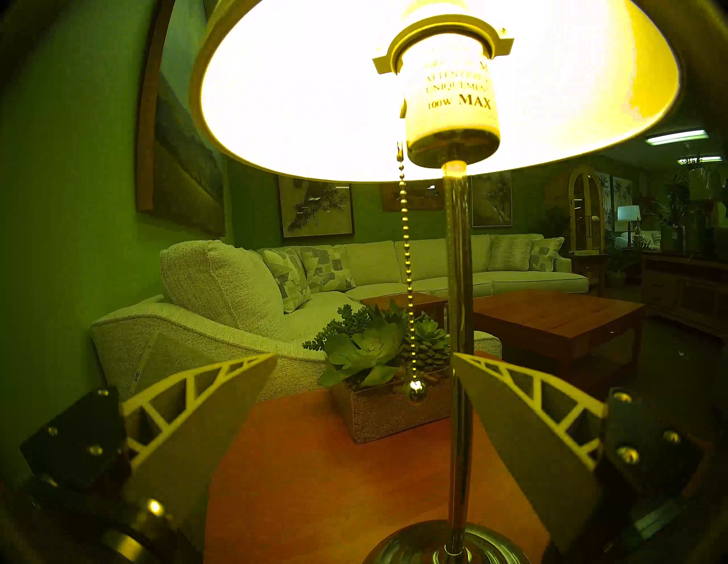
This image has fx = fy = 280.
How far off is the shiny bead at pixel x=414, y=388 from whoever took this picture? In cm, please.
~14.6 centimeters

The surface at x=529, y=460 and the surface at x=117, y=208: which one is nearer to the camera?
The surface at x=529, y=460

Depth to the surface at x=409, y=10, please. In cm, please.
~10.3 centimeters

Could you work out the distance between the shiny bead at pixel x=414, y=388 and the surface at x=529, y=460? In cm, please.
~8.2 centimeters

